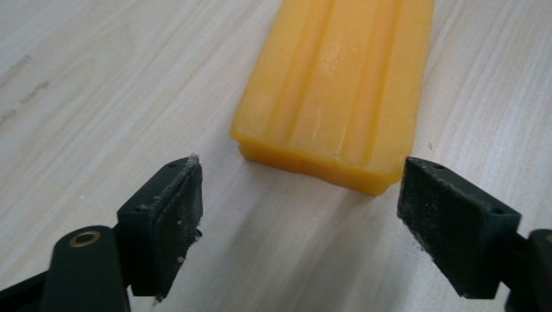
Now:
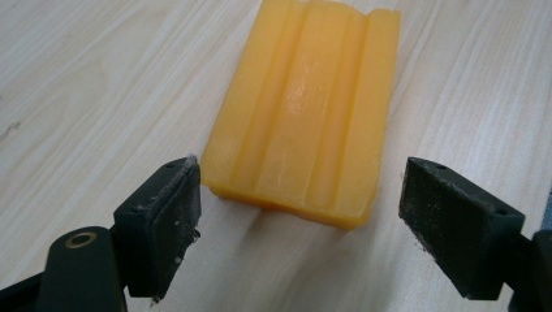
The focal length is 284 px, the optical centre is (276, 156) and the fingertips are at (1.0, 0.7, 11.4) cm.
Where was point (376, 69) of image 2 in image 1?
[412, 34]
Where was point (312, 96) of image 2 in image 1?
[346, 58]
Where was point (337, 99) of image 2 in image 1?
[372, 61]
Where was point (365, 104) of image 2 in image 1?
[400, 67]
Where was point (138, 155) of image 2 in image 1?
[164, 117]
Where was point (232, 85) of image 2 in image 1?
[266, 45]
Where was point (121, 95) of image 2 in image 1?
[149, 59]
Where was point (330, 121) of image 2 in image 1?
[364, 82]
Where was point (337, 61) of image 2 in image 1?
[372, 26]
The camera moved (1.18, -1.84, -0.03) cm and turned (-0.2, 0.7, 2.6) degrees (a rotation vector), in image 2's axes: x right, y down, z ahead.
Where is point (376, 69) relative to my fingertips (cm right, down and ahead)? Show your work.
Match in image 1: (412, 34)
Lens distortion: small
Without the rotation = (412, 34) rotated by (0.2, -0.7, -2.6) degrees = (402, 28)
Disparity in y = 28 - 69 = -41 px
Pixels from centre = 28 - 156 = -128 px
Depth = (focal length * move down - pixels from centre * move ahead) / disparity = (284 * (-1.84) - (-128) * (-0.03)) / (-41) = (-522.56 - 3.84) / (-41) = -526.4 / (-41) = 12.8 cm
Right of the camera = (x - centre x) * depth / focal length = (376 - 276) * 12.8 / 284 = 4.5 cm
Down from the camera = (y - centre y) * depth / focal length = (69 - 156) * 12.8 / 284 = -3.9 cm
From the fingertips = (right, down, depth) - fingertips = (4.5, -3.9, 12.8) - (1.0, 0.7, 11.4) = (3.5, -4.6, 1.4) cm
Between the fingers? no
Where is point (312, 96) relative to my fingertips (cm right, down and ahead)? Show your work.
Match in image 1: (346, 58)
Lens distortion: small
Without the rotation = (346, 58) rotated by (0.2, -0.7, -2.6) degrees = (338, 54)
Disparity in y = 54 - 96 = -42 px
Pixels from centre = 54 - 156 = -102 px
Depth = (focal length * move down - pixels from centre * move ahead) / disparity = (284 * (-1.84) - (-102) * (-0.03)) / (-42) = (-522.56 - 3.06) / (-42) = -525.62 / (-42) = 12.5 cm
Right of the camera = (x - centre x) * depth / focal length = (312 - 276) * 12.5 / 284 = 1.6 cm
Down from the camera = (y - centre y) * depth / focal length = (96 - 156) * 12.5 / 284 = -2.6 cm
From the fingertips = (right, down, depth) - fingertips = (1.6, -2.6, 12.5) - (1.0, 0.7, 11.4) = (0.6, -3.3, 1.1) cm
Between the fingers? no
